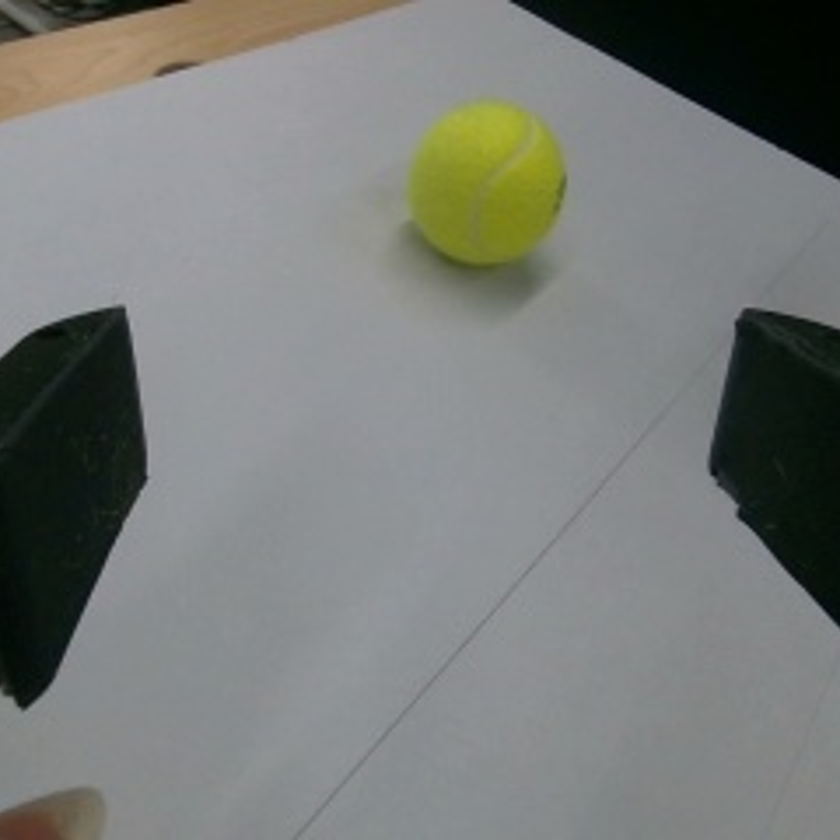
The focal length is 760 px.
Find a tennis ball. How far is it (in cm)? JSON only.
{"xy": [488, 187], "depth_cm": 29.4}
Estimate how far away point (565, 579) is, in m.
0.243
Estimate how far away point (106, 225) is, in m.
0.305
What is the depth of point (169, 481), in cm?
23.5
